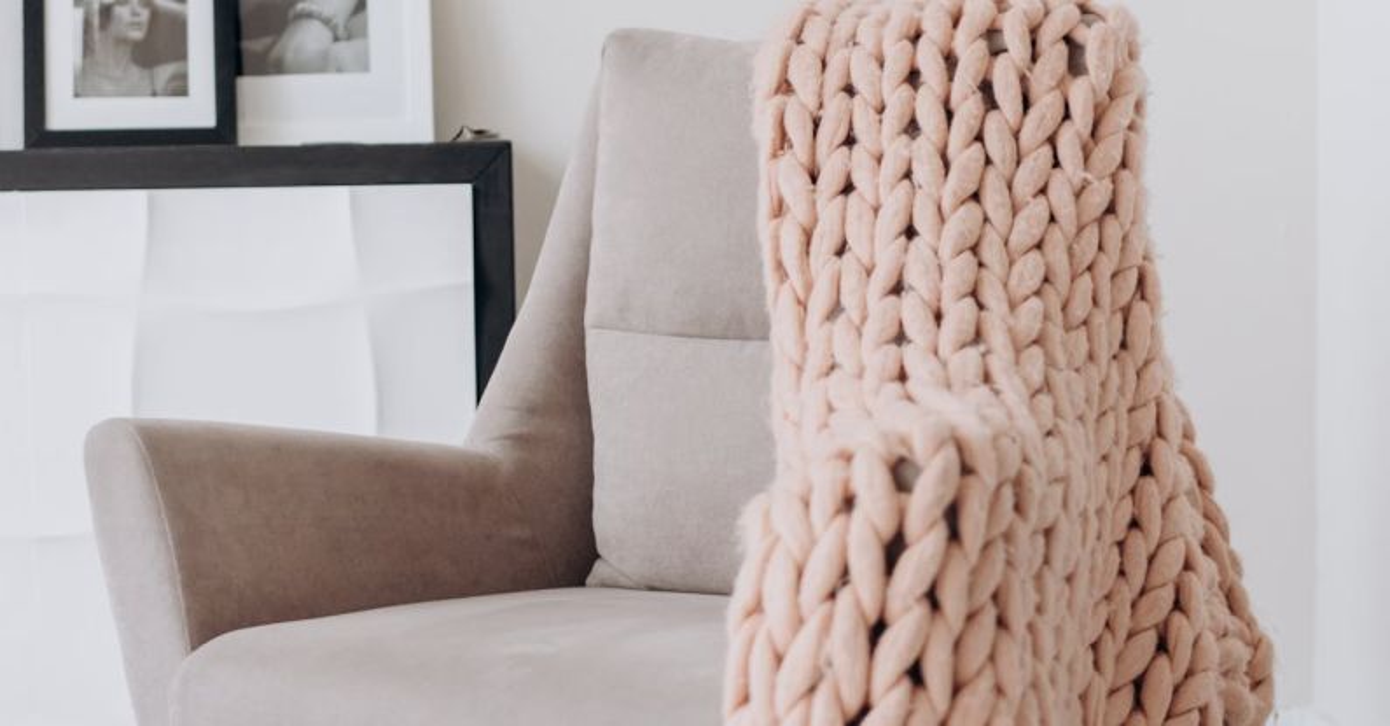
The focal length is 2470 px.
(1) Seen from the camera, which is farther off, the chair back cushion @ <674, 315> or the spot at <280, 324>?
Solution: the spot at <280, 324>
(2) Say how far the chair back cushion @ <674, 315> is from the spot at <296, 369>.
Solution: 64.0 cm
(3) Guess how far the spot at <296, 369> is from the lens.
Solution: 297.1 cm
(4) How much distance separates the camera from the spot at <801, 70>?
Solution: 178.3 cm
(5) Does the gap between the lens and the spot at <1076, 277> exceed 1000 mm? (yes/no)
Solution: yes
